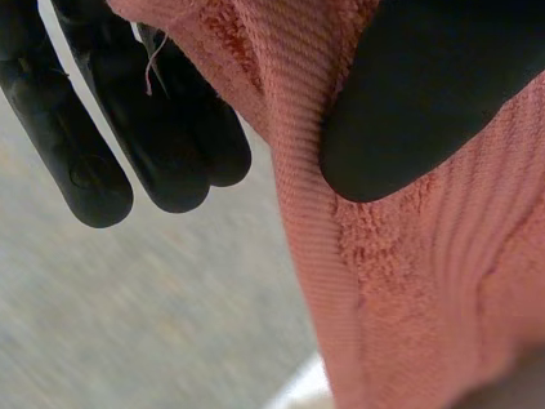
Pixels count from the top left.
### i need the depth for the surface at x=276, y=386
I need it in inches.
Around 24.5in.

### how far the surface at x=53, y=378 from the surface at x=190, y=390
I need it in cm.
About 16.1cm.

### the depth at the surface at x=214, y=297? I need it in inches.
Somewhere near 24.1in.

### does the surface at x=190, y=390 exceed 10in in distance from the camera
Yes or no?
Yes.

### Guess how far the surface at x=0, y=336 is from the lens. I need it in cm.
Looks like 56.1cm.

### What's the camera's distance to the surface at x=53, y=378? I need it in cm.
57.0cm, roughly.

